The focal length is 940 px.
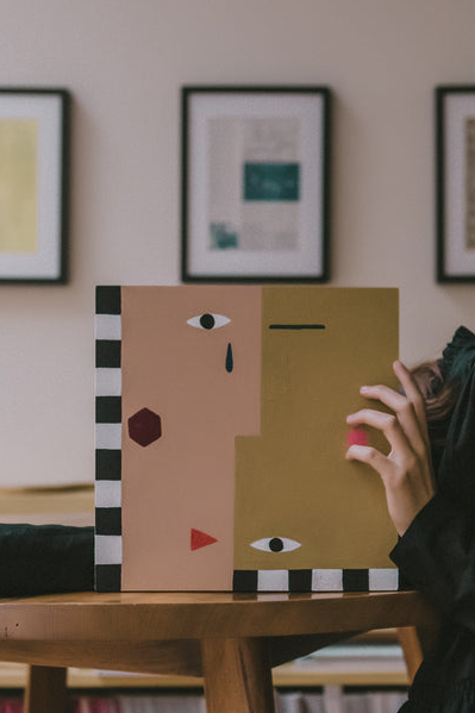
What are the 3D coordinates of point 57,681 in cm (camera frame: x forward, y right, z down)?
(130, -26, 46)

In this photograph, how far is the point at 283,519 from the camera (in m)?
0.79

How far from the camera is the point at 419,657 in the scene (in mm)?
1235

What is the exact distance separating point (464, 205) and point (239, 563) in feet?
4.97

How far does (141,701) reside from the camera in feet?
5.99

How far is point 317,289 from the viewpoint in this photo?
31.2 inches

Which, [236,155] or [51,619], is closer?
[51,619]

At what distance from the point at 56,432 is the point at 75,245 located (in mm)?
420

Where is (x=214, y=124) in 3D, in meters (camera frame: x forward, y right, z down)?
(2.12, -0.05, -0.51)

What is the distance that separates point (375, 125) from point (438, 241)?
294 mm

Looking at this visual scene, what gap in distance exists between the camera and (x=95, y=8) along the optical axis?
2154 mm

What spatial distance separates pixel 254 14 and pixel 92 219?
0.58m

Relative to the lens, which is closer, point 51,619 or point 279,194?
point 51,619

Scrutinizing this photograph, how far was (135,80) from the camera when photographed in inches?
84.4

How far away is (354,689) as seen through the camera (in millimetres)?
1918

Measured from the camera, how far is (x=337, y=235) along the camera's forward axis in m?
2.13

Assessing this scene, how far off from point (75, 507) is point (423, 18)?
4.33ft

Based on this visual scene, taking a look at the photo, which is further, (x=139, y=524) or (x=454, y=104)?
(x=454, y=104)

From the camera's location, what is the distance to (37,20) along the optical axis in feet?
7.06

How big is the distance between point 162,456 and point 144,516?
5cm

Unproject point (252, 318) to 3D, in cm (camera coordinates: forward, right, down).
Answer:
(80, 1, -3)
